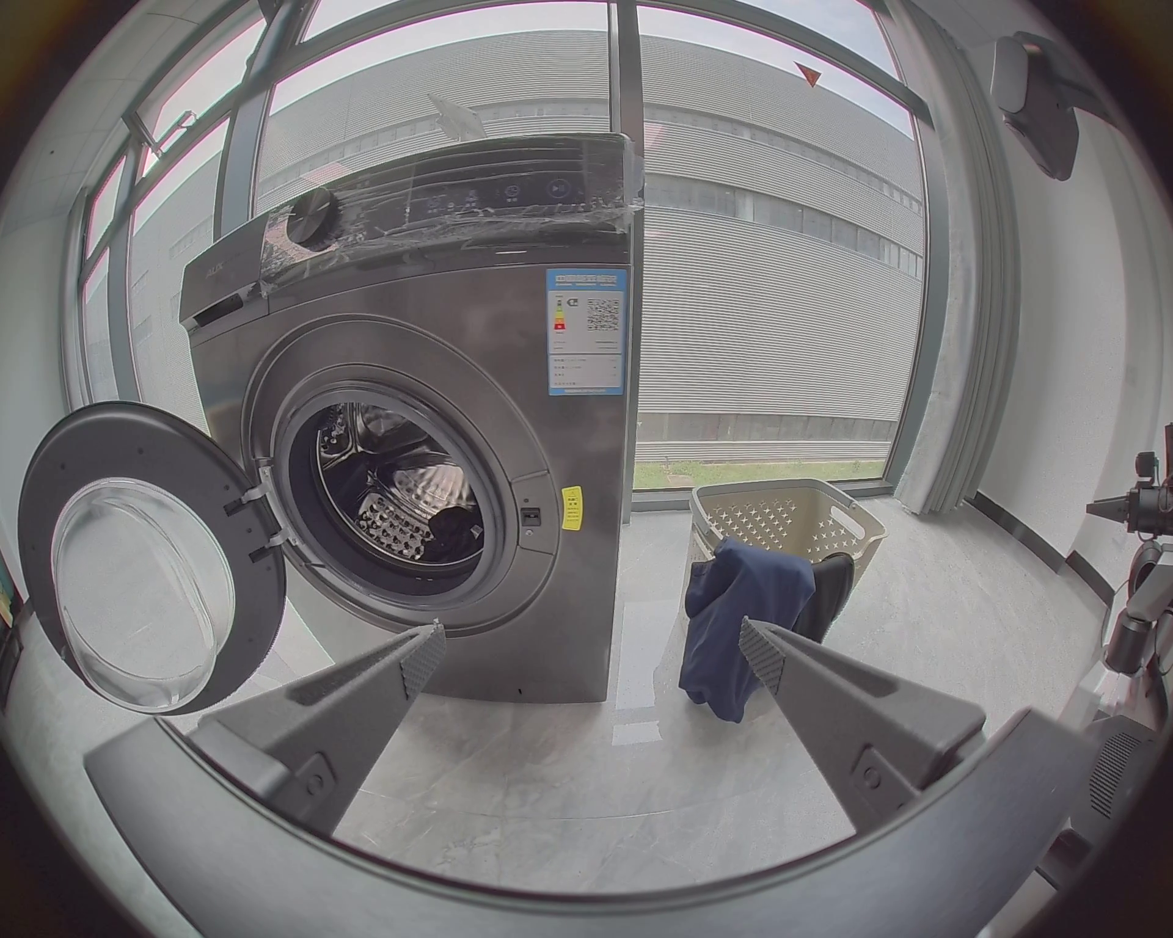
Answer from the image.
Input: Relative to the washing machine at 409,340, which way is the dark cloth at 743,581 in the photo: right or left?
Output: right
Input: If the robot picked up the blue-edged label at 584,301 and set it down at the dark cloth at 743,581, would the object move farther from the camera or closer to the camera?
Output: farther
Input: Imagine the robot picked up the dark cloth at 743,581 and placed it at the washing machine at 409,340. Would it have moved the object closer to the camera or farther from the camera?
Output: closer
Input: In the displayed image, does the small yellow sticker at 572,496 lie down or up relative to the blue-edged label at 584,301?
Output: down
